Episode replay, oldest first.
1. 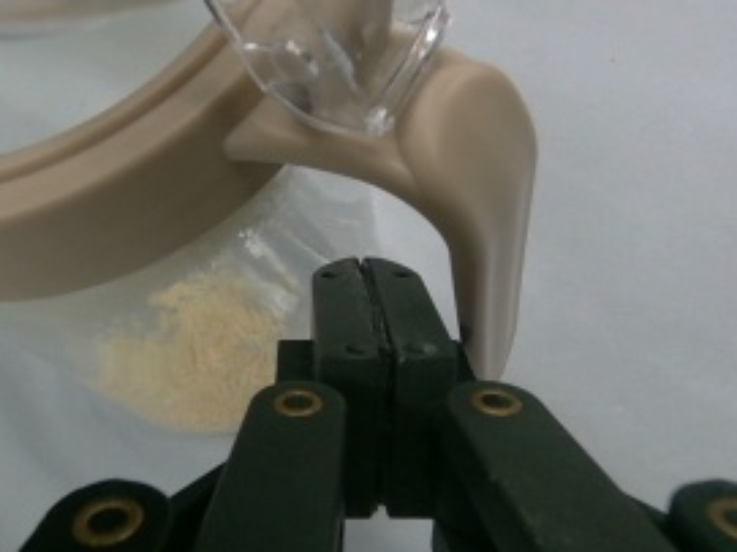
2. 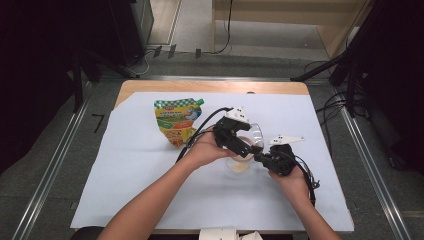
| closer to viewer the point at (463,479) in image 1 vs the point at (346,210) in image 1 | the point at (463,479) in image 1 |
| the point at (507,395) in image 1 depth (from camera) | 7.3 cm |
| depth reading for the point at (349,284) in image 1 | 9.6 cm |
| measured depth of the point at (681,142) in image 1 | 15.7 cm |
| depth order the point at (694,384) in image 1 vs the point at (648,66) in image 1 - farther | the point at (648,66) in image 1 |
